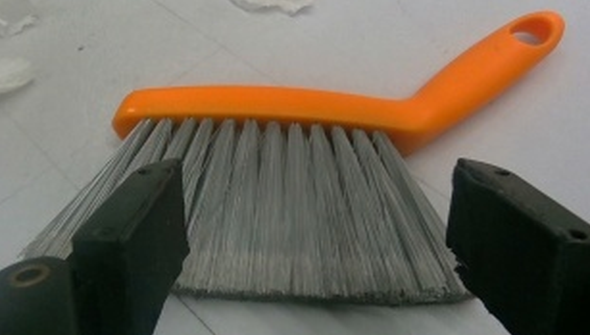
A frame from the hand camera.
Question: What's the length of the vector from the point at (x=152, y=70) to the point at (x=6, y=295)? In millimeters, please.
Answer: That's roughly 147 mm.

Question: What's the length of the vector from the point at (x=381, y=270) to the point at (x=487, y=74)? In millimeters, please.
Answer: That's roughly 100 mm.

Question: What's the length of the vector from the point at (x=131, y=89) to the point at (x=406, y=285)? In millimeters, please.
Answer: That's roughly 139 mm.

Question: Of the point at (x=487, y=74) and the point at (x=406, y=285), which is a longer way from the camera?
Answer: The point at (x=487, y=74) is further.

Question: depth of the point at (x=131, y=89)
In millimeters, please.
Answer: Depth: 183 mm.

